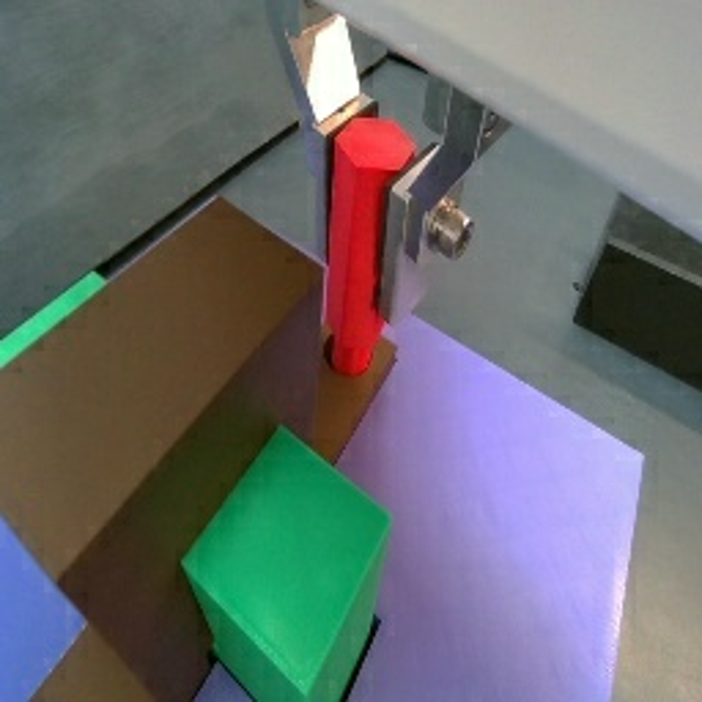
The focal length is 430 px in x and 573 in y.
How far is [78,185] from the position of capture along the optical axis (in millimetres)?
278

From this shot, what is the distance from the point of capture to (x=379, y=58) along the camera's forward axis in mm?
506

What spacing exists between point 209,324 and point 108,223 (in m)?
0.26

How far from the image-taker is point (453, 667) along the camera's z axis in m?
0.13

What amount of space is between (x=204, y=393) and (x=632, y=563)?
0.22 m

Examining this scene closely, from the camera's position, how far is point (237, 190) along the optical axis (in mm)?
352

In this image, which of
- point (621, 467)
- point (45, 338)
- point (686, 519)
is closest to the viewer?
point (45, 338)

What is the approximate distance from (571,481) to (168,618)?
14.2 cm

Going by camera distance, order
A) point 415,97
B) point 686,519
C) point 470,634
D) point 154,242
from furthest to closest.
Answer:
point 415,97
point 154,242
point 686,519
point 470,634

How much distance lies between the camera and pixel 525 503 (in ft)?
0.51

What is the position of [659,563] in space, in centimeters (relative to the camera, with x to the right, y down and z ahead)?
(15.0, 7.5, 20.2)

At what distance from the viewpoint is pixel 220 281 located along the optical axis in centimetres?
8.7

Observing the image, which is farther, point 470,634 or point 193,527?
point 470,634

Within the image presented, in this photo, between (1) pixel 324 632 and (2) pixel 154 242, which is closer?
(1) pixel 324 632

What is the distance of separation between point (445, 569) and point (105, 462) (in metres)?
0.11

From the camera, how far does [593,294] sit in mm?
271

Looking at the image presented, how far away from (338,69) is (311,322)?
6.7 cm

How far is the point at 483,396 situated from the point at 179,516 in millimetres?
136

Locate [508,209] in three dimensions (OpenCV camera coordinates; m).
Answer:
(0.138, -0.090, 0.357)

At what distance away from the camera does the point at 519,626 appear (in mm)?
133

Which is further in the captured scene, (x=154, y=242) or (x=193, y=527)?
(x=154, y=242)

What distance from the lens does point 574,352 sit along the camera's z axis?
27.3cm

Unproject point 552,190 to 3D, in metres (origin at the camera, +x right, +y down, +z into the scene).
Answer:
(0.185, -0.108, 0.376)
